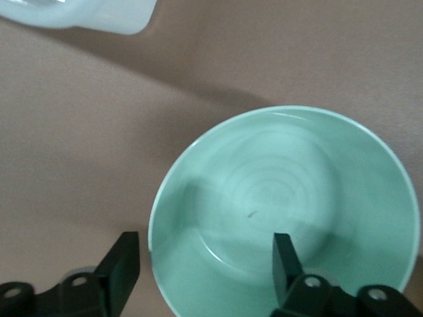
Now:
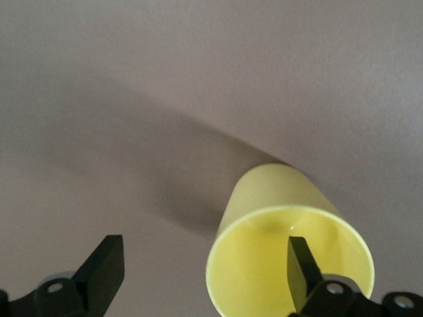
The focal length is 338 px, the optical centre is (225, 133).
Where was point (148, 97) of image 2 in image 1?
[331, 229]
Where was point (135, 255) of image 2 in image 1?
out of view
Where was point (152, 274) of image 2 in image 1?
out of view
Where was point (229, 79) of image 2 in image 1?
[417, 198]
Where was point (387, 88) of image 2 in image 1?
out of view
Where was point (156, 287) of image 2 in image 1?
out of view
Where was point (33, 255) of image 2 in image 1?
out of view
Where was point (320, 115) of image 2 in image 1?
out of view
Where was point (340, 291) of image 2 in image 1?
on the gripper
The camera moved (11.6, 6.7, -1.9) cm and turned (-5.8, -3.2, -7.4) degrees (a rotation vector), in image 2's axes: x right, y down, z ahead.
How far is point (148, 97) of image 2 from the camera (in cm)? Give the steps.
In image 1: (331, 229)
Lens distortion: small
Corrected for the turn = (331, 229) rotated by (5.8, 3.2, 7.4) degrees = (338, 208)
Shift in x = 338 − 148 = 190 px
Pixels from centre = 338 − 225 = 113 px
Depth = (focal length × move right − pixels from centre × move ahead) ÷ shift = (338 × 11.6 − 113 × (-1.9)) ÷ 190 = (3920.8 − (-214.7)) ÷ 190 = 4135.5 ÷ 190 = 21.8 cm
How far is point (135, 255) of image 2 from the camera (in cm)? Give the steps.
In image 1: out of view, so can't triangulate
Depth by eye ≈ 24.8 cm
